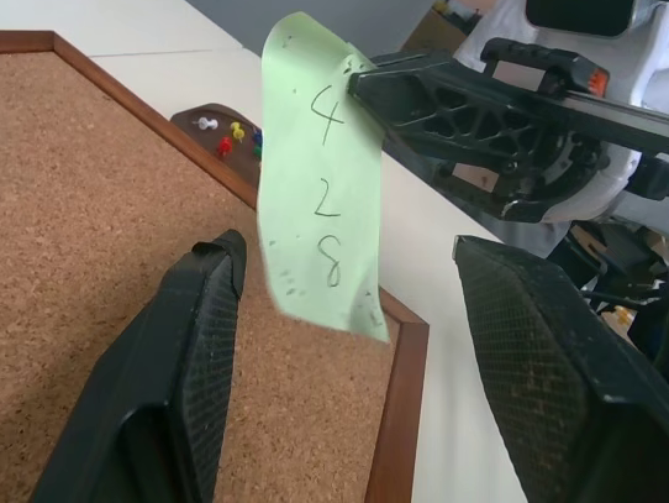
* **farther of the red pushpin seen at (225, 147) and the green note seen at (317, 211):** red pushpin
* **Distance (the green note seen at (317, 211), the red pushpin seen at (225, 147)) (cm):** 20.1
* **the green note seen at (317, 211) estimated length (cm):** 7.5
